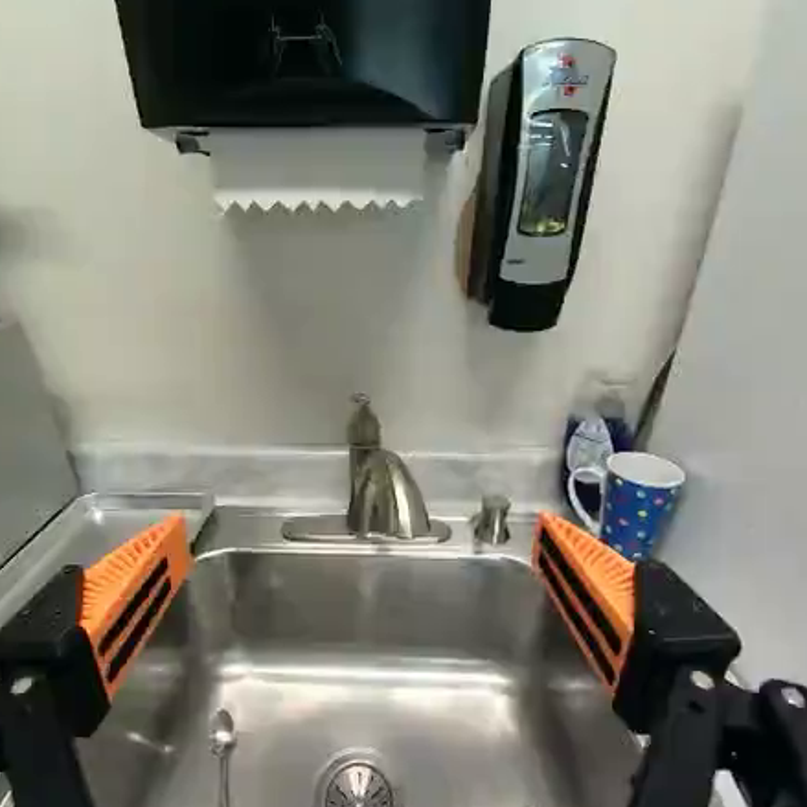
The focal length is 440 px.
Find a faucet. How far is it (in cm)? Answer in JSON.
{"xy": [386, 495], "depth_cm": 44.8}
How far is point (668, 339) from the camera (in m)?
0.635
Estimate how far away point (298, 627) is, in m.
0.684
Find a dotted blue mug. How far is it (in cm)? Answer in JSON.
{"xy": [644, 502], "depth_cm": 55.1}
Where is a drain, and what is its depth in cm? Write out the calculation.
Pixel: (359, 802)
Edge pixels: (315, 799), (401, 799)
Size in the image = 401 − 315 = 86 px
Actual size ≈ 10.9 cm
Depth = focal length × actual size / size in the image = 440 × 10.9 / 86 = 55.8 cm
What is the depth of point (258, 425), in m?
0.735
